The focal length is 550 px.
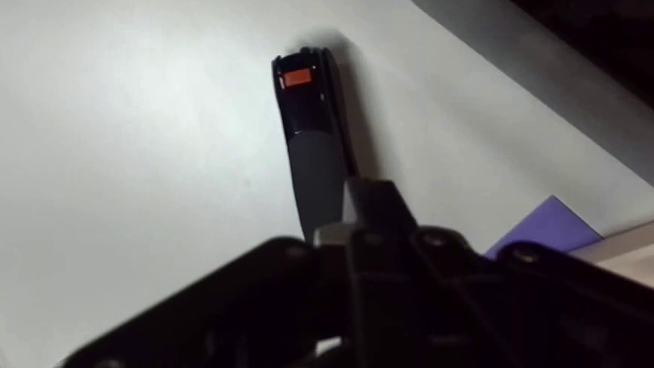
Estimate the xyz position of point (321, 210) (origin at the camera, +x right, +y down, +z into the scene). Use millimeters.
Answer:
(-4, 15, 326)

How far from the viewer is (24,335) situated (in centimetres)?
44.5

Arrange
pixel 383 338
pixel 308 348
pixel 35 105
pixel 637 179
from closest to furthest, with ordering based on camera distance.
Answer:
pixel 383 338
pixel 308 348
pixel 637 179
pixel 35 105

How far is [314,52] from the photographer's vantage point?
0.318 metres

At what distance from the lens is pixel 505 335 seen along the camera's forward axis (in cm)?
9.4

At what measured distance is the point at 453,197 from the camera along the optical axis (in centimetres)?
36.6

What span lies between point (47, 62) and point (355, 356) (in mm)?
368

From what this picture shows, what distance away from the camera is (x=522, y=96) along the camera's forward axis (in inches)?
13.48

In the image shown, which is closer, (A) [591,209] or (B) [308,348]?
(B) [308,348]

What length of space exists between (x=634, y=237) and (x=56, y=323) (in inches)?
16.47

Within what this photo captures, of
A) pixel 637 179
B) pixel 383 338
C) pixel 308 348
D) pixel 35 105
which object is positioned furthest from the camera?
pixel 35 105

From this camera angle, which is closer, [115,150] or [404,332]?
[404,332]

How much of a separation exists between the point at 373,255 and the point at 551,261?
0.038 m

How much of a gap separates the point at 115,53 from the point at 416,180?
22.1 cm

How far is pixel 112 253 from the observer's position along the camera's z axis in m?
0.411

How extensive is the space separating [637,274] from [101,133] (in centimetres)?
36.2

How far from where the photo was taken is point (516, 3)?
1.074 ft

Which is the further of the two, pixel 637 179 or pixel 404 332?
pixel 637 179

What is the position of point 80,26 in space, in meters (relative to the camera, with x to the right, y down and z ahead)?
(-0.170, -0.108, 0.362)

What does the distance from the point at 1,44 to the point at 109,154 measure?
0.361 feet

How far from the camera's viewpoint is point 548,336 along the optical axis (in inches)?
3.77

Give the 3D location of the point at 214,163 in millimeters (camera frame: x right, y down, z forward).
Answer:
(-78, -14, 379)

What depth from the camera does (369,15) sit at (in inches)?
13.32
